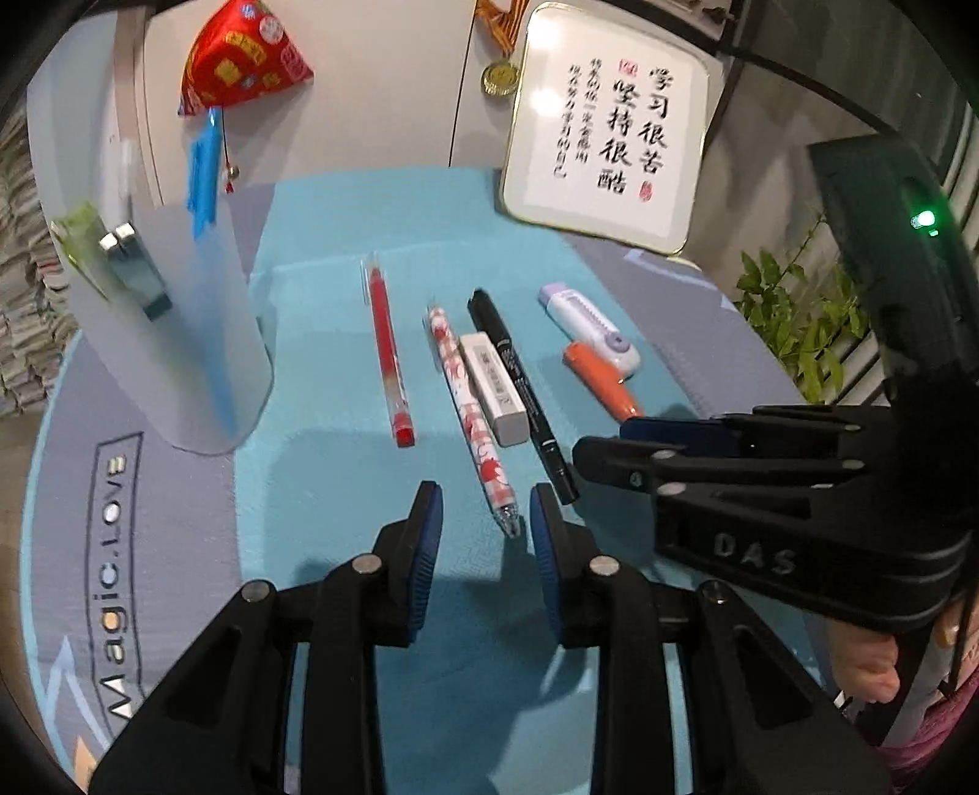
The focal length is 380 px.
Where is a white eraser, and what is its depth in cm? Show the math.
Location: (497, 395)
Edges: (477, 396), (511, 380)
Span in pixels = √((511 − 477)² + (396 − 380)²) = 38 px
Actual span ≈ 1.8 cm
Distance = focal length × actual span / span in pixels = 380 × 1.8 / 38 = 18.0 cm
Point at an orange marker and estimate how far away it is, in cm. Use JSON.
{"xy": [599, 373], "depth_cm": 19.6}
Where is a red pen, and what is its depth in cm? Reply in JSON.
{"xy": [375, 293], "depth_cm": 21.3}
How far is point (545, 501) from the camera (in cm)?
10.7
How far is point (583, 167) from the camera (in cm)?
28.4
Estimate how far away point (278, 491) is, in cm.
13.7
